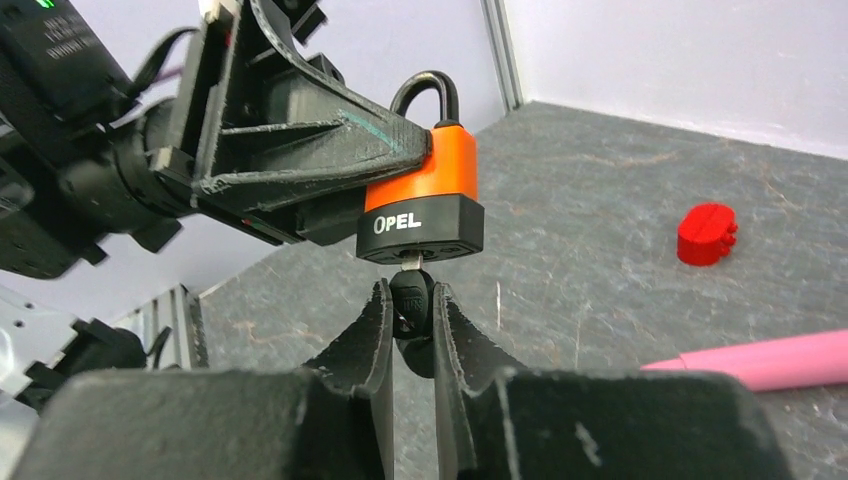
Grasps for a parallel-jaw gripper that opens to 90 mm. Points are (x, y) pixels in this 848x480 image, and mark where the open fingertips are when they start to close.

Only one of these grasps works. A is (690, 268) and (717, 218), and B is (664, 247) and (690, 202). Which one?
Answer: A

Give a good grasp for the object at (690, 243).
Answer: [[673, 233], [744, 252]]

